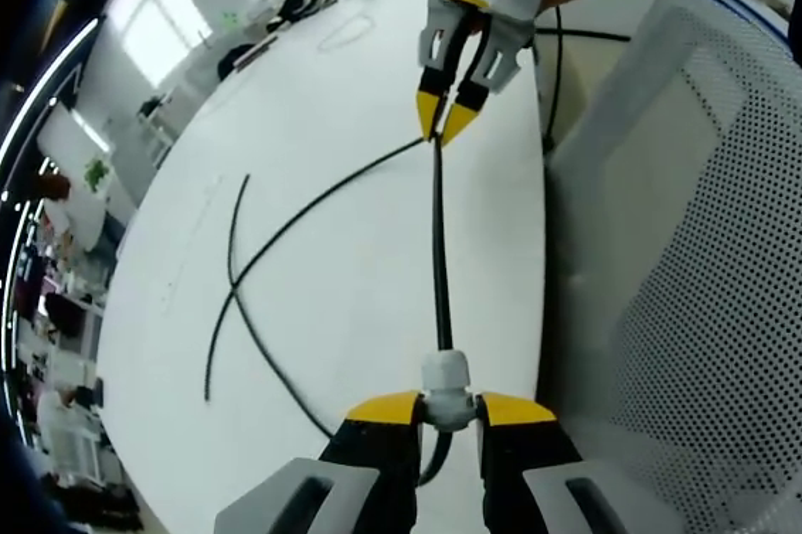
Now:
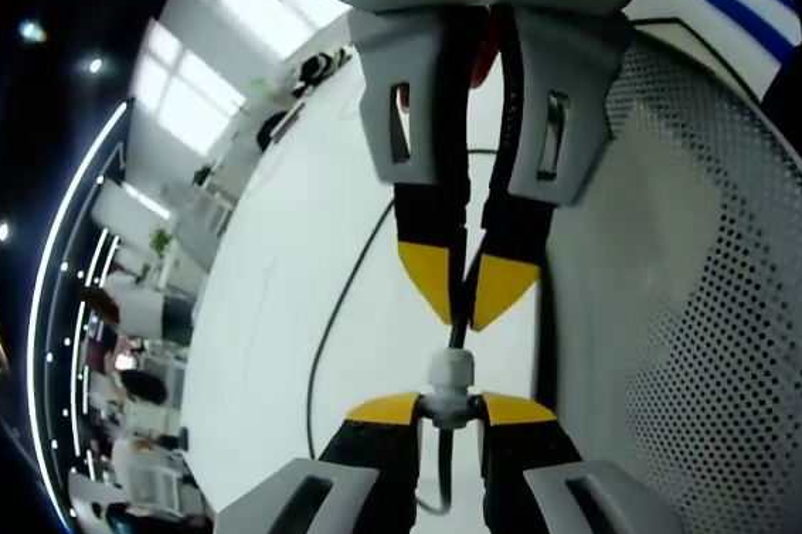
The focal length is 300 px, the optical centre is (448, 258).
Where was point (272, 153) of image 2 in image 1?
[232, 81]
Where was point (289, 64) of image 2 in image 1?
[266, 2]
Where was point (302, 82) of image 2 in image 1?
[279, 18]
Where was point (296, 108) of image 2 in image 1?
[268, 41]
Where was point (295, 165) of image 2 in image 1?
[258, 90]
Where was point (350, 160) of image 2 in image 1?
[326, 87]
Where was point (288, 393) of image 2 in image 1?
[218, 334]
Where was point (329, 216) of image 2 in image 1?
[293, 137]
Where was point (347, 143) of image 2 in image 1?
[324, 72]
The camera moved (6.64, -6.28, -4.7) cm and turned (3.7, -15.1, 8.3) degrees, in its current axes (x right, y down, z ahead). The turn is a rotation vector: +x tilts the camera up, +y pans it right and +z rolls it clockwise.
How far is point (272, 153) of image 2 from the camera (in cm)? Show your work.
Same point in image 1: (232, 81)
Lens distortion: too large to triangulate
Estimated depth ≈ 104.1 cm
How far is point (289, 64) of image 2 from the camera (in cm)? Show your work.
Same point in image 1: (266, 2)
Lens distortion: too large to triangulate
Estimated depth ≈ 197.3 cm
